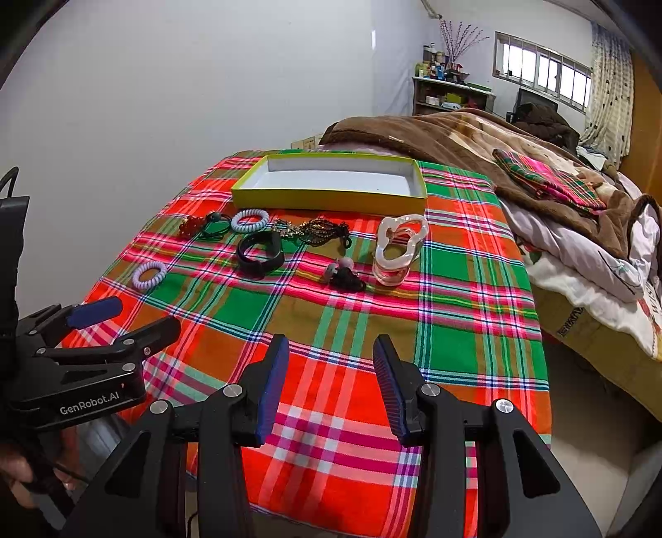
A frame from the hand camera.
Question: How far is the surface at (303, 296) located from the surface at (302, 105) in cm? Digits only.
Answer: 130.1

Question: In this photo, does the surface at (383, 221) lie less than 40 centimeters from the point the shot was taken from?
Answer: yep

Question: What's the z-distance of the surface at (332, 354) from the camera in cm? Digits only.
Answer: 19.8

